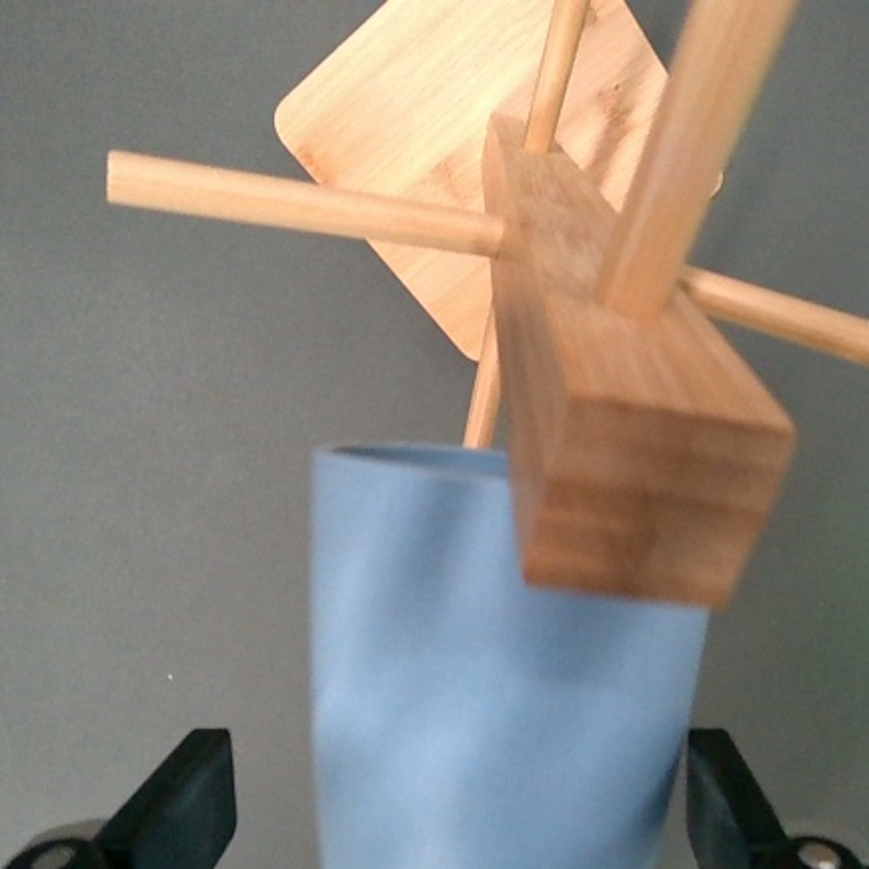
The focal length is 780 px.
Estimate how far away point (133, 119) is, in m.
0.366
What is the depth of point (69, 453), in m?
0.452
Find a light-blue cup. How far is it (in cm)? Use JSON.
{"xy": [501, 721], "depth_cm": 12.9}
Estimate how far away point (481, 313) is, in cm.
41.0
